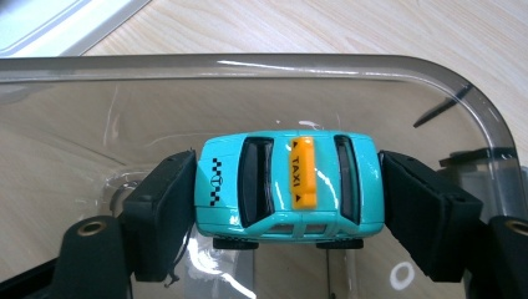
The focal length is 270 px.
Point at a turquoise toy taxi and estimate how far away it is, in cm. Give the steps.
Pixel: (288, 185)
Endpoints: (194, 189), (382, 189)
Span in the image = 382 - 194 = 188 px
Physical span ≈ 5.9 cm
Depth = focal length × physical span / span in the image = 270 × 5.9 / 188 = 8.5 cm
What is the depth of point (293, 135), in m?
0.085
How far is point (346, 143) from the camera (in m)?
0.086
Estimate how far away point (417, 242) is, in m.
0.073
